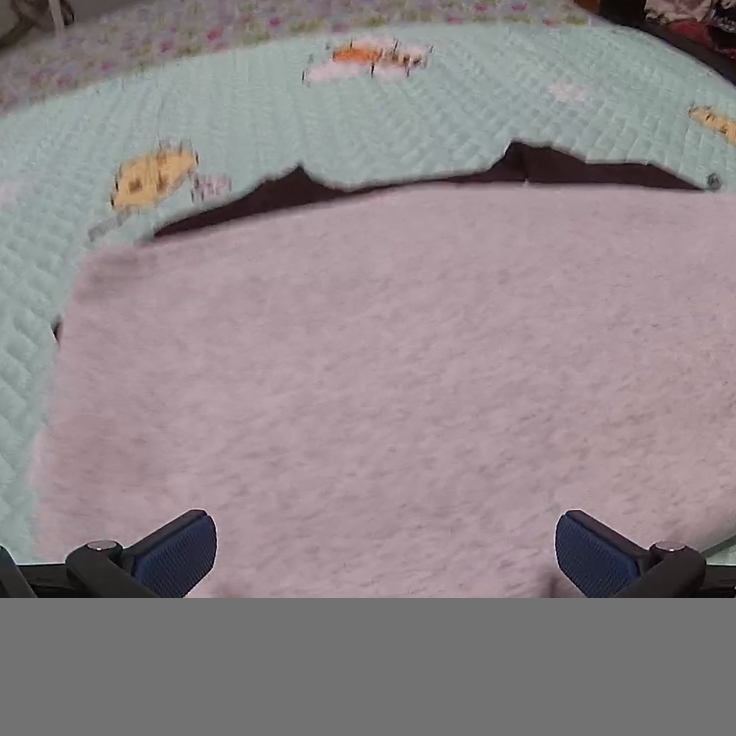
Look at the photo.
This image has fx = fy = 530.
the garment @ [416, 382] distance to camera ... 8.4 inches
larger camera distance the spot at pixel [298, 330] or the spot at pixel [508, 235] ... The spot at pixel [508, 235]
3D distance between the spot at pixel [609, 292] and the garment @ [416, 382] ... 4.6 inches
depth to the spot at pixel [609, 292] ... 9.9 inches
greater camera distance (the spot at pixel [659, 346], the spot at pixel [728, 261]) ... The spot at pixel [728, 261]
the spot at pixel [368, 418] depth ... 8.0 inches
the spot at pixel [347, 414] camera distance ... 8.1 inches
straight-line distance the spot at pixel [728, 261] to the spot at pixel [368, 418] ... 9.5 inches
